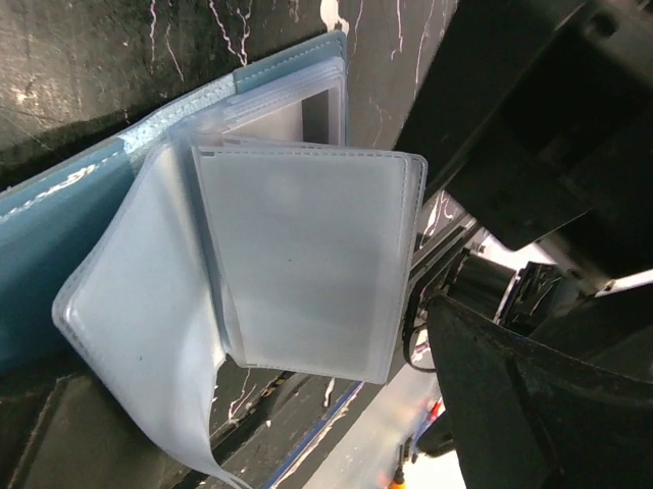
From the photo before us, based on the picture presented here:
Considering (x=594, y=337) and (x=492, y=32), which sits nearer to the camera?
(x=492, y=32)

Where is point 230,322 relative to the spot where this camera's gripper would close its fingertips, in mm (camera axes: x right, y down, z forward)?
(-27, 8, 1)

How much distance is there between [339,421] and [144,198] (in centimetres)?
29.7

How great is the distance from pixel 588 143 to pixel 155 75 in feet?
0.389

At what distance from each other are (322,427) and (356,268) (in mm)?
237

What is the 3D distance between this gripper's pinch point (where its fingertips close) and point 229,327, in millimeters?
30

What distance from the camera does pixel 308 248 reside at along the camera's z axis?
0.126 meters

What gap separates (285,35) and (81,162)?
0.079m

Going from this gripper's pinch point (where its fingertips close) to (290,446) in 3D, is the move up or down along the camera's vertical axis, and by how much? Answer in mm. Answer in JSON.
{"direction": "down", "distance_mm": 117}

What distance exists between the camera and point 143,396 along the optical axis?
10.4cm

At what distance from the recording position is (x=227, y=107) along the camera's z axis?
5.09 inches

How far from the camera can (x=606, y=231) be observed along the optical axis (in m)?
0.152

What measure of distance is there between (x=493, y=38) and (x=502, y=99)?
1.4cm

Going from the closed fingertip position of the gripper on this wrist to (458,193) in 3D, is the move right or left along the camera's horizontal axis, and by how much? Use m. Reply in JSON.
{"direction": "right", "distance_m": 0.056}

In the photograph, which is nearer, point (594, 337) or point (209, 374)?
point (594, 337)

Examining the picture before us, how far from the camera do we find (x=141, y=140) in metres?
0.108

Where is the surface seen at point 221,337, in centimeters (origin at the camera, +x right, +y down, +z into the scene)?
(-3.8, 3.3, 15.7)

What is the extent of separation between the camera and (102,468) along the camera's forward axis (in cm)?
8.5

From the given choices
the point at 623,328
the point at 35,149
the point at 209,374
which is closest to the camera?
the point at 35,149

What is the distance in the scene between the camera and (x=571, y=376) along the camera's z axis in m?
0.077

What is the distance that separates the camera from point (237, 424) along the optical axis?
223 mm

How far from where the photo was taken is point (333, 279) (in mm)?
132

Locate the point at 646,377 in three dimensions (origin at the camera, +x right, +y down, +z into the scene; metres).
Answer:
(0.082, 0.034, 0.114)

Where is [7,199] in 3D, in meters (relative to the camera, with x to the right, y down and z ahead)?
(-0.064, -0.009, 0.086)

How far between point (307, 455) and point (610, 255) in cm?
24.9

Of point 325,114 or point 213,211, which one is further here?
point 325,114

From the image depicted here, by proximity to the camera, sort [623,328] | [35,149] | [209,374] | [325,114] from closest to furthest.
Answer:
1. [35,149]
2. [623,328]
3. [209,374]
4. [325,114]
